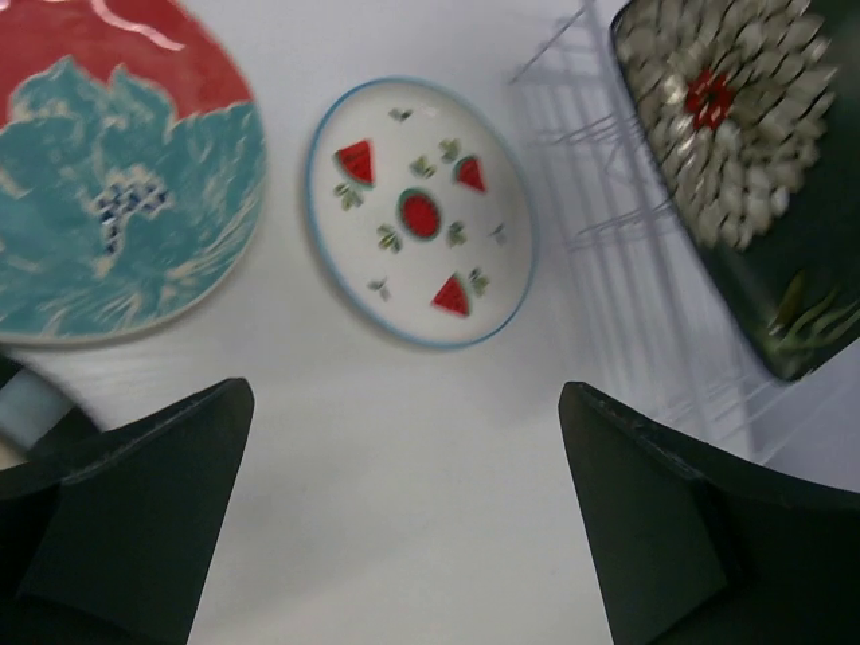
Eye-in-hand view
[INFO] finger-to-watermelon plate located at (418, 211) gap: 27.1 cm
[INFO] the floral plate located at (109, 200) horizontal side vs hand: Left
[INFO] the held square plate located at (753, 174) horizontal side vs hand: Right
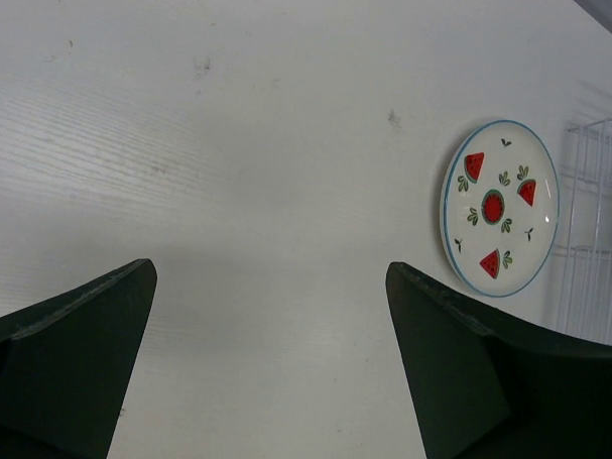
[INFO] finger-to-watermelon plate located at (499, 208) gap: 40.9 cm
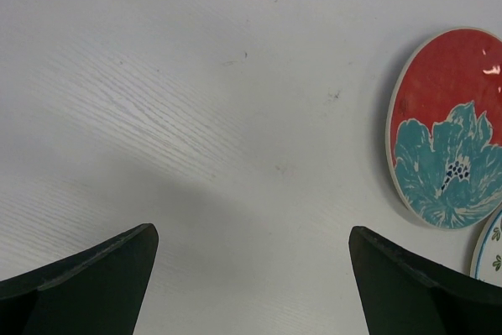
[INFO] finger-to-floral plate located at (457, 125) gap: 32.2 cm
